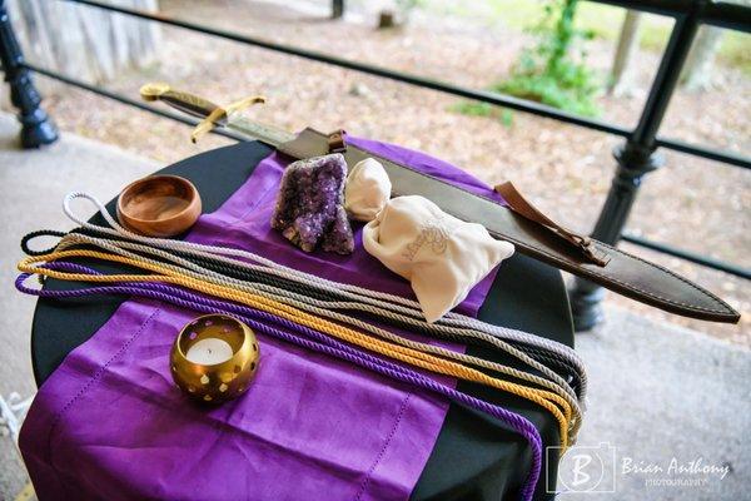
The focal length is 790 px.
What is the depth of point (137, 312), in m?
0.829
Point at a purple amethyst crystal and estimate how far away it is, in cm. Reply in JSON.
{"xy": [314, 204], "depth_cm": 90.1}
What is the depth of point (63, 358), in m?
0.792
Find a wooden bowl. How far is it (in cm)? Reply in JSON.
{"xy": [159, 206], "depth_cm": 94.4}
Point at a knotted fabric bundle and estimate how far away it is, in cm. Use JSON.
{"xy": [421, 241], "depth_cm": 84.4}
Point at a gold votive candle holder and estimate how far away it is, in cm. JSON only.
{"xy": [214, 358], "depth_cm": 74.6}
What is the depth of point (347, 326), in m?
0.830
